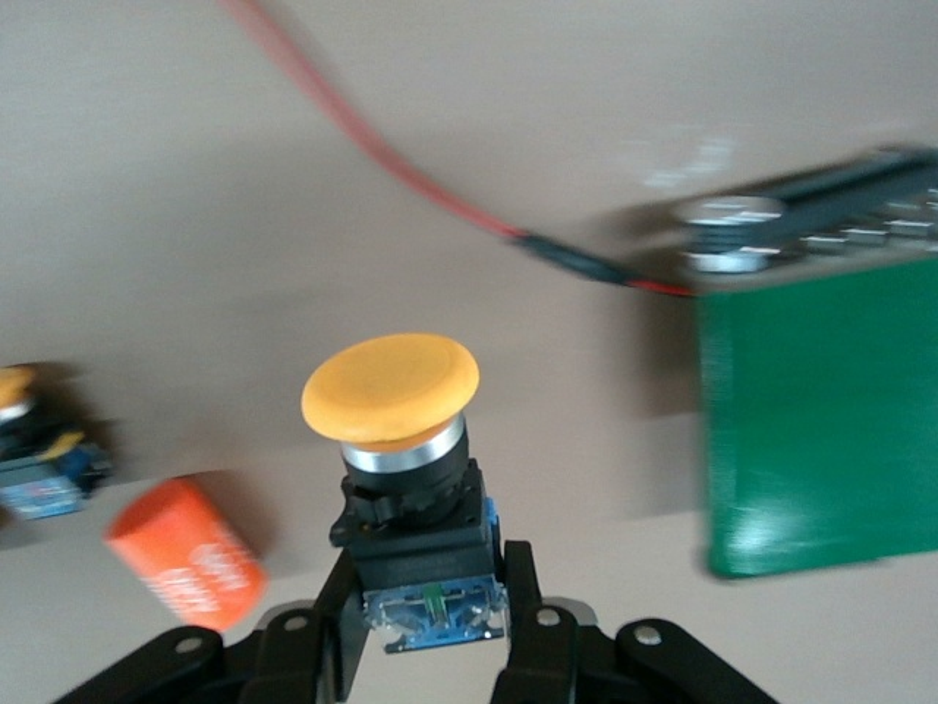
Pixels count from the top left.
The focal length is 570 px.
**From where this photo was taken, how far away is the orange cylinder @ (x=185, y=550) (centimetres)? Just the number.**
30.5

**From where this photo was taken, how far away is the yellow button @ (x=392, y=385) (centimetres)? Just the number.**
12.0

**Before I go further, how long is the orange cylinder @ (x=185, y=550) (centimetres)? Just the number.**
9.0

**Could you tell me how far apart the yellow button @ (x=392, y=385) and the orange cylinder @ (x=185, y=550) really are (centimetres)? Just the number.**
25.0

